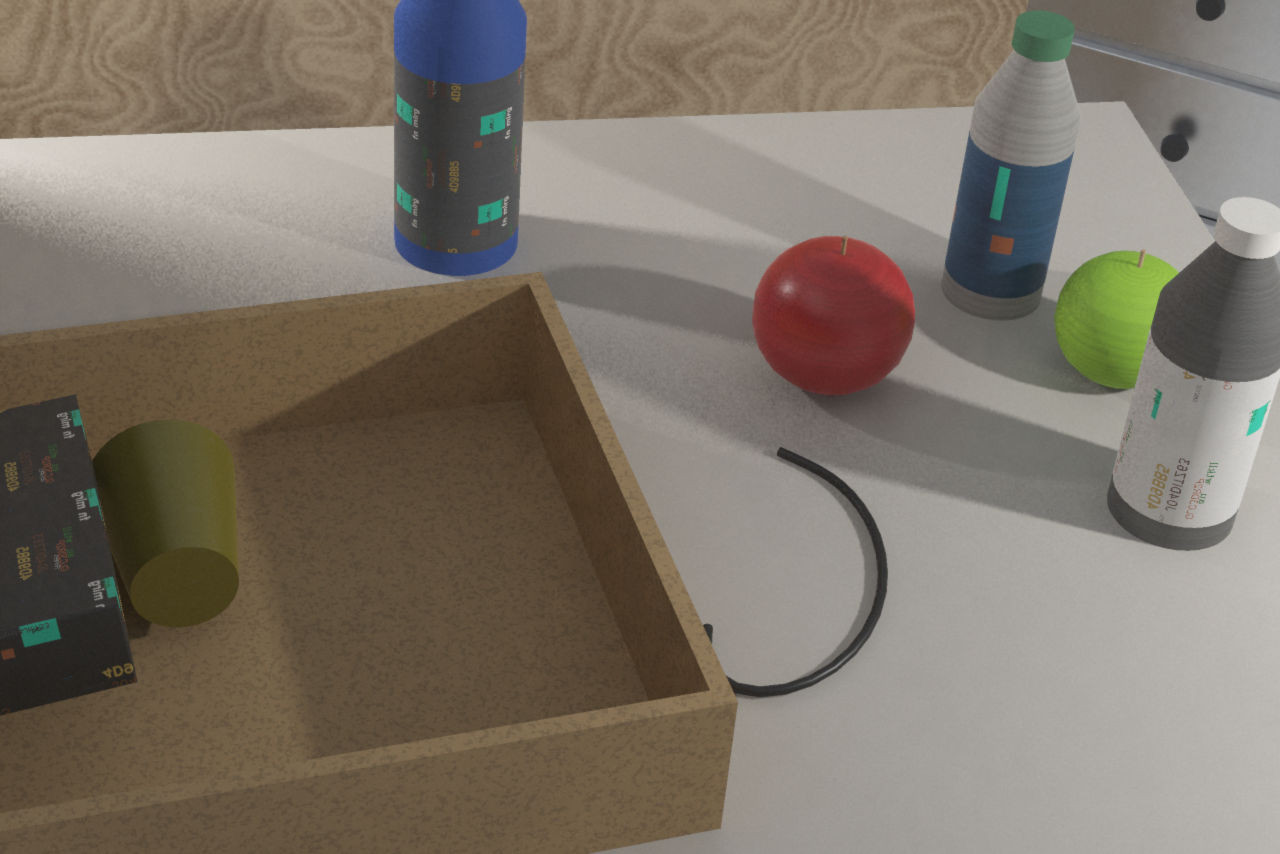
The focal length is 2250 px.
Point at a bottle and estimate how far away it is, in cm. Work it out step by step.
Position in the image: (1014, 175)
Endpoints: (983, 318), (1049, 12)
Size in the image = sqrt((1049 - 983)^2 + (318 - 12)^2) = 313 px
Actual size: about 17.2 cm
Depth = focal length * actual size / size in the image = 2250 * 17.2 / 313 = 123.6 cm
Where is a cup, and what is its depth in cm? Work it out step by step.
Position in the image: (171, 519)
Endpoints: (154, 421), (196, 624)
Size in the image = sqrt((196 - 154)^2 + (624 - 421)^2) = 207 px
Actual size: about 9.3 cm
Depth = focal length * actual size / size in the image = 2250 * 9.3 / 207 = 101.1 cm
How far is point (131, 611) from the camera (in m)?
1.006
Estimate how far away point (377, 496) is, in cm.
107.8
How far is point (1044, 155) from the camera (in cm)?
116.5
